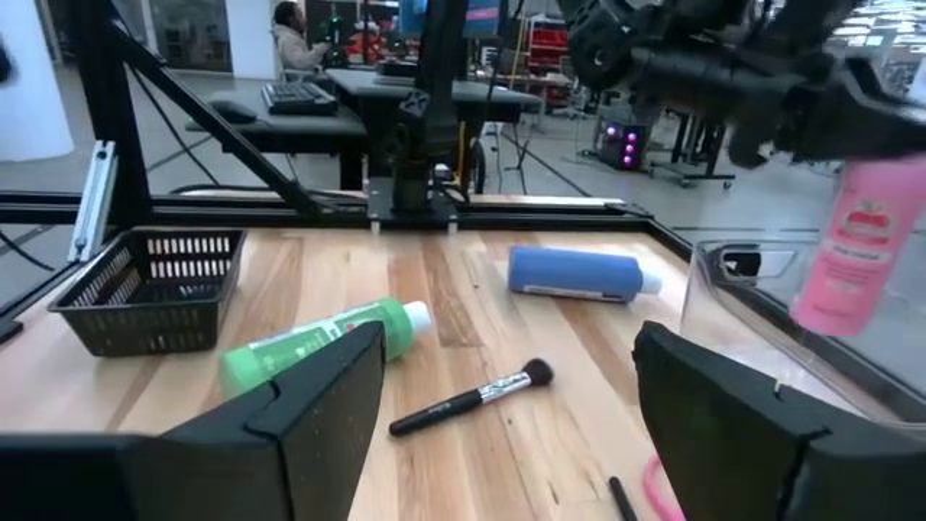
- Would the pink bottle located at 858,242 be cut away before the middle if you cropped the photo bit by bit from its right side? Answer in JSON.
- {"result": "yes"}
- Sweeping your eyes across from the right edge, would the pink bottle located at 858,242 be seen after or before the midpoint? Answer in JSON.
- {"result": "before"}
